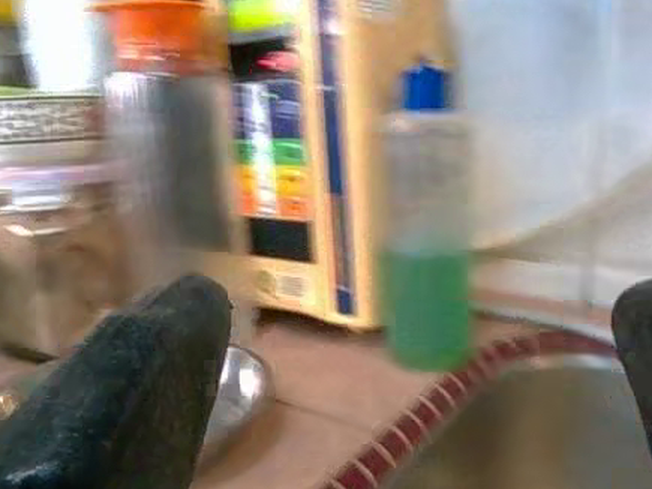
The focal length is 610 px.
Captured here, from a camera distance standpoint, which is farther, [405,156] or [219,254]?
[219,254]

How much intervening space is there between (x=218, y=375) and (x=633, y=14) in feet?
1.577

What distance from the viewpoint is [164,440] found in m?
0.074

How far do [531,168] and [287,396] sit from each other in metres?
0.294

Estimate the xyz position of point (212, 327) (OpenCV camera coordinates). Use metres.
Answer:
(-0.017, 0.013, 0.092)

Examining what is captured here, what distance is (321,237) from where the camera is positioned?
44.1 centimetres

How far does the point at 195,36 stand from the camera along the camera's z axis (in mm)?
430

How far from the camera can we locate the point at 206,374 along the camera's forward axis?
0.295ft

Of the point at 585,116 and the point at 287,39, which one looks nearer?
the point at 287,39

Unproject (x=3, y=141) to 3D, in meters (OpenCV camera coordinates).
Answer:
(-0.224, -0.071, 0.437)

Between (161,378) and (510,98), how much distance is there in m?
0.503

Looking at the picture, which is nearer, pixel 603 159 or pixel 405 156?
pixel 405 156

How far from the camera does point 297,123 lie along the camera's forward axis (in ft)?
1.419

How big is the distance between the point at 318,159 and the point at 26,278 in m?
0.224

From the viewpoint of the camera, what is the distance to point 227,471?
1.022 feet

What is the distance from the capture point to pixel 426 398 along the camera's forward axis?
37.5cm

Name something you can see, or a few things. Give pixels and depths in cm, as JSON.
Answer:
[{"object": "cream appliance", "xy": [305, 126], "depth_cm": 42.9}]

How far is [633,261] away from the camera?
0.481m
